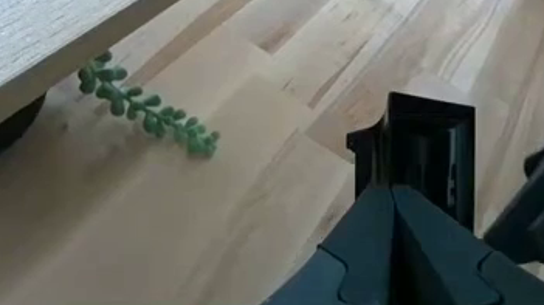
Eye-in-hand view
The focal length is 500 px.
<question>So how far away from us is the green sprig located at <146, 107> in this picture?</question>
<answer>~30.7 centimeters</answer>
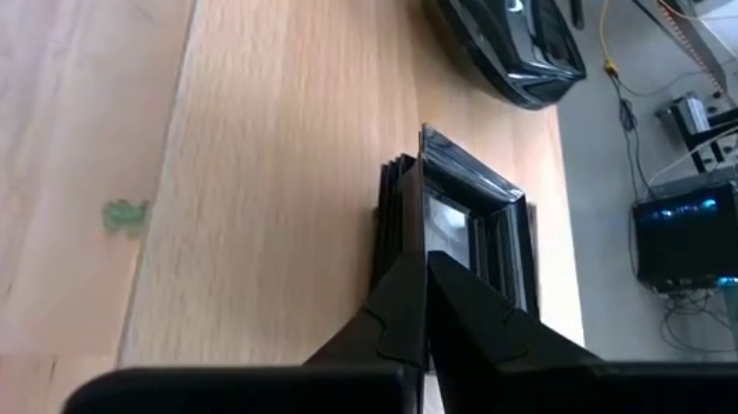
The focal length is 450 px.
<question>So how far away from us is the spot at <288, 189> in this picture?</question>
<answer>~13.8 centimeters</answer>
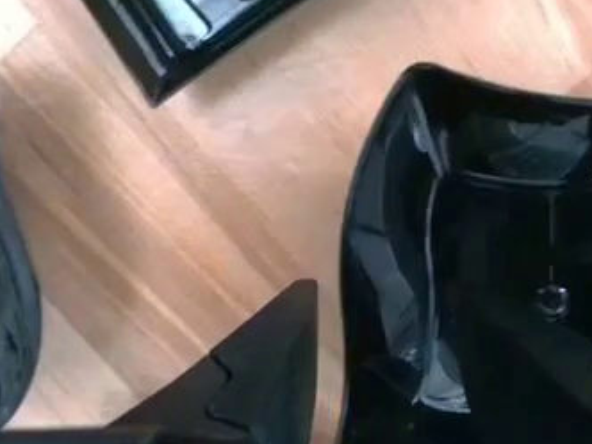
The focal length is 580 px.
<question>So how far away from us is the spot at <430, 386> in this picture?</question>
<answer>~11.4 centimeters</answer>
